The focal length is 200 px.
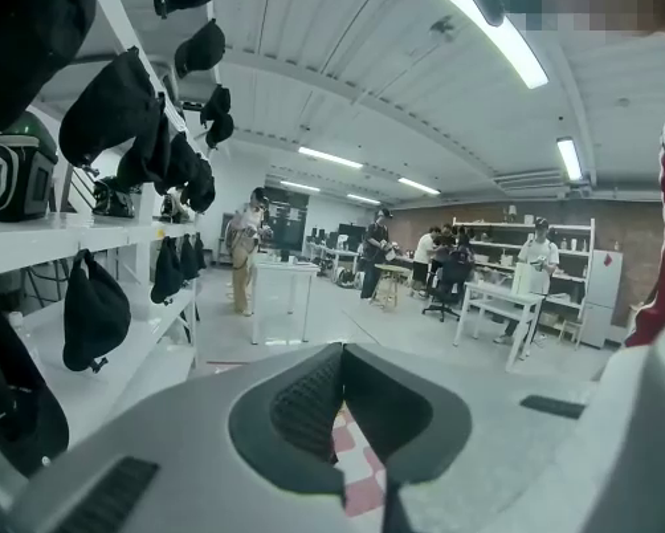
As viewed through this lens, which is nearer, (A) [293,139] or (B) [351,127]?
(B) [351,127]

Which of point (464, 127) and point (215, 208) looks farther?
point (215, 208)

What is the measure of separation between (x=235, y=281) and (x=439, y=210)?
15.454 feet

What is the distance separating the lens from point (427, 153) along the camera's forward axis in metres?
3.019

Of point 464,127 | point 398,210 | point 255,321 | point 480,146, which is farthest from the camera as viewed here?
point 398,210

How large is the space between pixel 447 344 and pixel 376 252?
1850 mm

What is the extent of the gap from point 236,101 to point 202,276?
3.024 m

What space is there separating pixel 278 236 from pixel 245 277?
2.615 meters

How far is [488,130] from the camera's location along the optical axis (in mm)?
1948

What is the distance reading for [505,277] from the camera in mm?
3186

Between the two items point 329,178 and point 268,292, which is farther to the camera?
point 329,178

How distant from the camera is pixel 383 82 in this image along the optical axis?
1.649 metres

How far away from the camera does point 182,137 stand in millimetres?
560

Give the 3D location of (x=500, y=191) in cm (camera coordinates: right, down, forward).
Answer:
(365.7, -156.2, 337.3)

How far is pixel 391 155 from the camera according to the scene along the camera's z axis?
3460mm

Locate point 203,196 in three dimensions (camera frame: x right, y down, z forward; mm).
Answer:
(-753, -390, 1003)

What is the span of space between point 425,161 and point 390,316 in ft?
9.794

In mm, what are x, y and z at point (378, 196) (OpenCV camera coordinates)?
(1159, -1756, 4779)

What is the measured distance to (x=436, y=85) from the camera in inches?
58.58

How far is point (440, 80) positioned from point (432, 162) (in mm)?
2118

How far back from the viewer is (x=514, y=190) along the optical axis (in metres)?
2.973

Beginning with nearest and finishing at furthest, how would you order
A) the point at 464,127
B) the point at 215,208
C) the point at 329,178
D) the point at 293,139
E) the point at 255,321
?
the point at 255,321, the point at 464,127, the point at 293,139, the point at 215,208, the point at 329,178

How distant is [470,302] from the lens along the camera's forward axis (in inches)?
80.36
